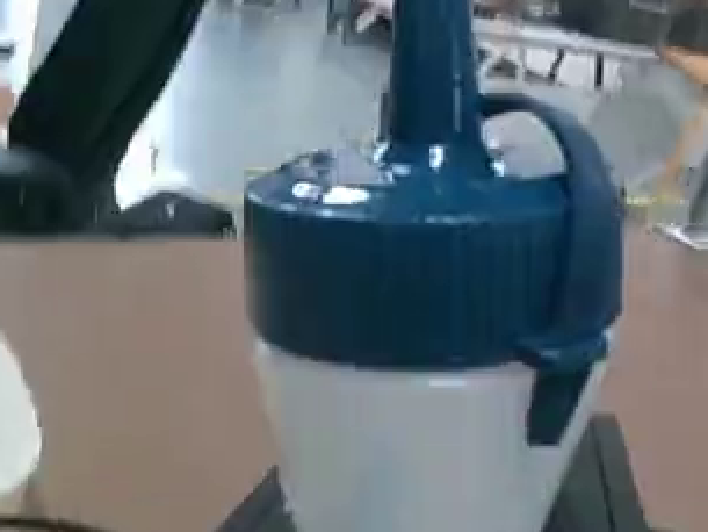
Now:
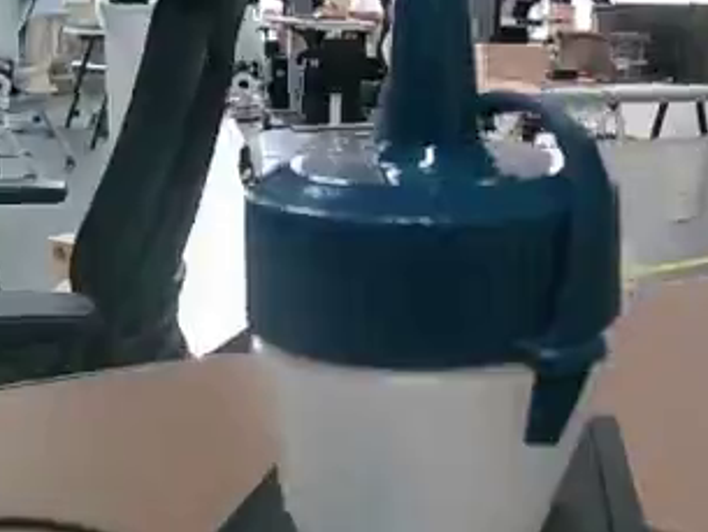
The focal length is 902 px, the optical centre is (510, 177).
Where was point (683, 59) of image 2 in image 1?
[592, 14]
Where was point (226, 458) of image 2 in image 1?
[246, 317]
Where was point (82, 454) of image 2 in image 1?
[145, 300]
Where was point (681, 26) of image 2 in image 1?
out of view
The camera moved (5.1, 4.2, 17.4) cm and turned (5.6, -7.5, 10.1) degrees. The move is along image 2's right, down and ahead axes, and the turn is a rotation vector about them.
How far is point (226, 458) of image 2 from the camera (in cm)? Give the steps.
In image 1: (246, 317)
Lens distortion: small
Corrected for the turn = (246, 317) rotated by (-5.6, 7.5, -10.1) degrees = (401, 438)
Parallax in x = 401 − 226 = 175 px
Pixels from centre = 401 − 510 = -109 px
Depth = (focal length × move right − pixels from centre × move ahead) ÷ parallax = (902 × 5.1 − (-109) × 17.4) ÷ 175 = (4600.2 − (-1896.6)) ÷ 175 = 6496.8 ÷ 175 = 37.1 cm
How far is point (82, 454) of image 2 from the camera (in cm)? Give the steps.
In image 1: (145, 300)
Lens distortion: small
Corrected for the turn = (145, 300) rotated by (-5.6, 7.5, -10.1) degrees = (303, 435)
Parallax in x = 303 − 82 = 221 px
Pixels from centre = 303 − 510 = -207 px
Depth = (focal length × move right − pixels from centre × move ahead) ÷ parallax = (902 × 5.1 − (-207) × 17.4) ÷ 221 = (4600.2 − (-3601.8)) ÷ 221 = 8202 ÷ 221 = 37.1 cm
